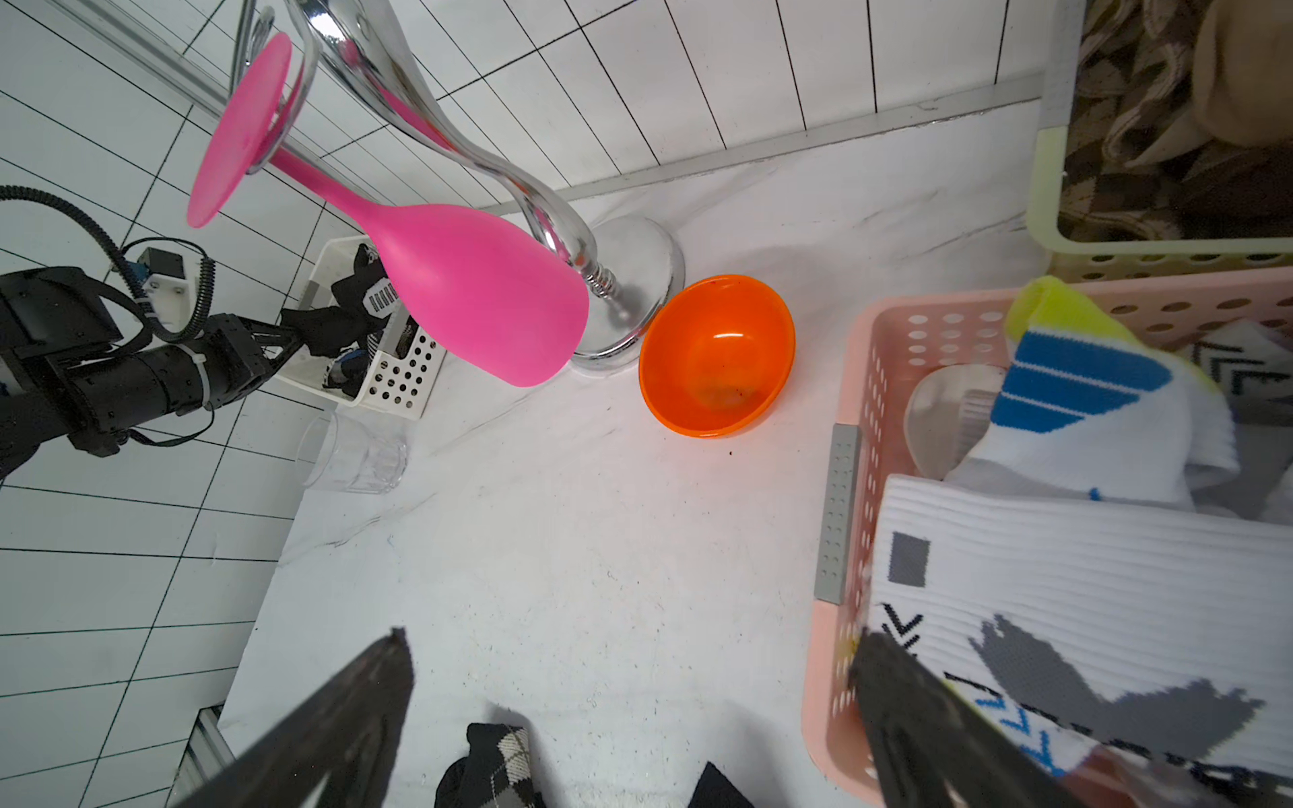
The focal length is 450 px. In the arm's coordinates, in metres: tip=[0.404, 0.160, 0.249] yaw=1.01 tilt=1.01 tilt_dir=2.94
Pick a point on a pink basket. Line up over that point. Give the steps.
Pink basket: at (825, 666)
Spot straight below the gripper: (813, 647)
Offset right in the picture ≈ 0.018 m
Offset up in the picture ≈ -0.005 m
Picture right, in the arm's axes = (cos(yaw), sin(yaw)) = (cos(1.01), sin(1.01)) = (0.532, 0.847)
Picture up, in the arm's axes = (-sin(yaw), cos(yaw)) = (-0.847, 0.532)
Move = offset right × picture right + offset up × picture up = 0.018 × (0.532, 0.847) + (-0.005) × (-0.847, 0.532) = (0.014, 0.013) m
Goal = tip + move = (0.404, 0.160) + (0.014, 0.013) = (0.418, 0.173) m
Length of the move = √(0.014² + 0.013²) = 0.019 m
Already lined up (within 0.02 m)? 0.019 < 0.02, so yes
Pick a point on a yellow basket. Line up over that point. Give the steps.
Yellow basket: at (1043, 189)
Spot straight below the gripper: (813, 647)
Offset right in the picture ≈ 0.148 m
Offset up in the picture ≈ 0.182 m
Picture right, in the arm's axes = (cos(yaw), sin(yaw)) = (cos(1.01), sin(1.01)) = (0.532, 0.847)
Picture up, in the arm's axes = (-sin(yaw), cos(yaw)) = (-0.847, 0.532)
Move = offset right × picture right + offset up × picture up = 0.148 × (0.532, 0.847) + 0.182 × (-0.847, 0.532) = (-0.075, 0.222) m
Goal = tip + move = (0.404, 0.160) + (-0.075, 0.222) = (0.329, 0.382) m
Length of the move = √((-0.075)² + 0.222²) = 0.234 m
Already lined up (within 0.02 m)? 0.234 ≥ 0.02, so no
